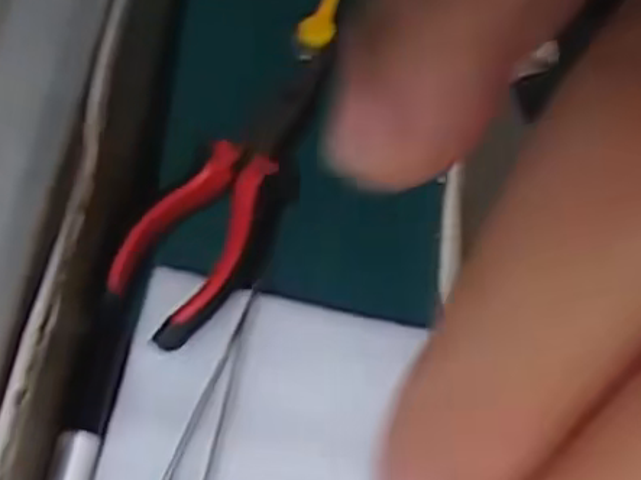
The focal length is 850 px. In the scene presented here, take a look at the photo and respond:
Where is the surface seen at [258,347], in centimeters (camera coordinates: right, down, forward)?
(-2.4, 4.2, 33.1)

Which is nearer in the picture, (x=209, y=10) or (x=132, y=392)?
(x=132, y=392)

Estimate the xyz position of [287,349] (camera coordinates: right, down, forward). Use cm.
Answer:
(-1.3, 4.2, 33.1)

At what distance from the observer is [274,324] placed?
0.334m

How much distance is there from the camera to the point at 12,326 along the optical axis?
286 mm

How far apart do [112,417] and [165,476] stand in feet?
0.101

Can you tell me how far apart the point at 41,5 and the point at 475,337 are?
29.3 centimetres

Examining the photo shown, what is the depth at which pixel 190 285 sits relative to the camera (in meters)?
0.342

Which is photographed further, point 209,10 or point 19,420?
point 209,10

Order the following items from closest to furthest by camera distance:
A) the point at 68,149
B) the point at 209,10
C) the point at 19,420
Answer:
the point at 19,420 → the point at 68,149 → the point at 209,10

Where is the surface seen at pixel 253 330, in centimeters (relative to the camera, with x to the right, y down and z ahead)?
(-2.6, 3.5, 33.3)

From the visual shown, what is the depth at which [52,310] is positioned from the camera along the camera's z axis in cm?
28.4

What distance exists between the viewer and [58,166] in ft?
1.011

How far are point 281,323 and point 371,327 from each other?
0.035 meters

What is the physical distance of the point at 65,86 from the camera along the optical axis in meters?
0.316

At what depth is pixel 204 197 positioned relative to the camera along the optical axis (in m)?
0.353

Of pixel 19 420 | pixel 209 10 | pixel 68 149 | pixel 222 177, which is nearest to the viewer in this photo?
pixel 19 420

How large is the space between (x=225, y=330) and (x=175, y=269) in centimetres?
3.5

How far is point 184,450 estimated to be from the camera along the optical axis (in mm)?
309

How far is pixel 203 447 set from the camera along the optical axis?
0.310 m

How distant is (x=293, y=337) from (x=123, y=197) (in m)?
0.086

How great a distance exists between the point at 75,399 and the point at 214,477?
2.28 inches
